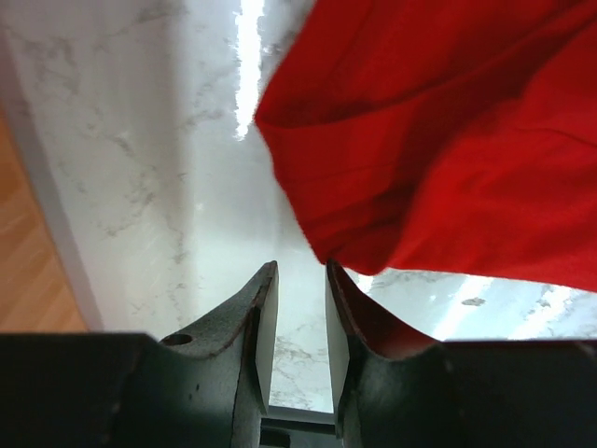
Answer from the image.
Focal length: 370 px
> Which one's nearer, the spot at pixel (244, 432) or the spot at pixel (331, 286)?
The spot at pixel (244, 432).
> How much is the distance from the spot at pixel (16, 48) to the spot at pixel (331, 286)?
Approx. 13.0 cm.
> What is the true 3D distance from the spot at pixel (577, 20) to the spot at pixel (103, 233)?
Approx. 19.0 cm.
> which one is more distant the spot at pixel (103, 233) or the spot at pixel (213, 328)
The spot at pixel (103, 233).
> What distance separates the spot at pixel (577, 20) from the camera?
Approx. 9.9 cm.
